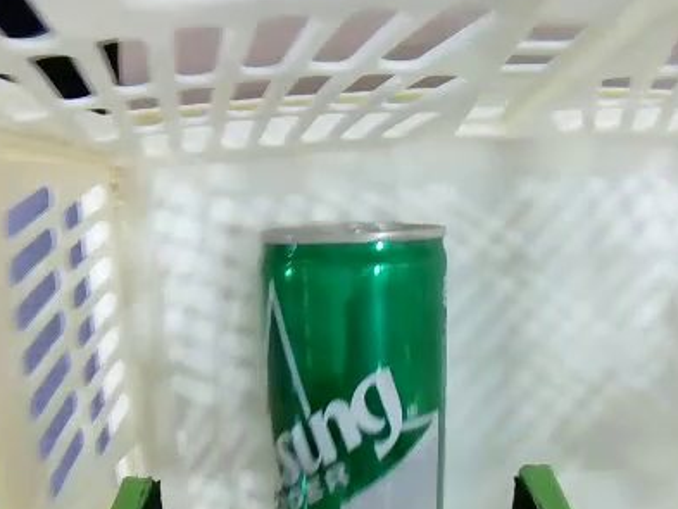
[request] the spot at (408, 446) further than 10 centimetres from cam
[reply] Yes.
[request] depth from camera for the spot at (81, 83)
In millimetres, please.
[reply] 102
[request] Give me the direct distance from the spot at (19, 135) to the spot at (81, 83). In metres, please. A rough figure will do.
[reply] 0.04
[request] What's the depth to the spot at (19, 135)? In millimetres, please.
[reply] 128
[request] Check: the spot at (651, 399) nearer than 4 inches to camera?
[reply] No.
